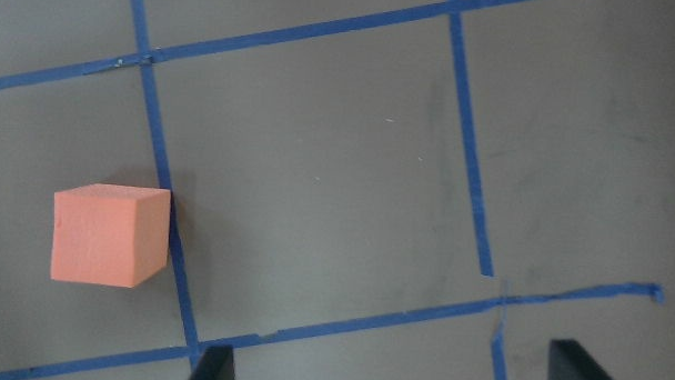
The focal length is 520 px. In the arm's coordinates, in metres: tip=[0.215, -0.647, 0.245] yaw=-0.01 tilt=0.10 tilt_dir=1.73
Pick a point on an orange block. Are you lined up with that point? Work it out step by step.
Orange block: at (111, 228)
Where the gripper would land: (373, 241)
Gap right in the image ≈ -0.179 m
Gap up in the image ≈ 0.021 m
Image right, in the arm's axes = (cos(yaw), sin(yaw)) = (cos(-0.01), sin(-0.01)) = (1.000, -0.010)
Image up, in the arm's axes = (-sin(yaw), cos(yaw)) = (0.010, 1.000)
Move = gap right × image right + gap up × image up = -0.179 × (1.000, -0.010) + 0.021 × (0.010, 1.000) = (-0.179, 0.023) m
Target = tip + move = (0.215, -0.647) + (-0.179, 0.023) = (0.036, -0.624) m
Distance to move = √((-0.179)² + 0.023²) = 0.180 m
Lined up (within 0.02 m)? 0.180 ≥ 0.02, so no
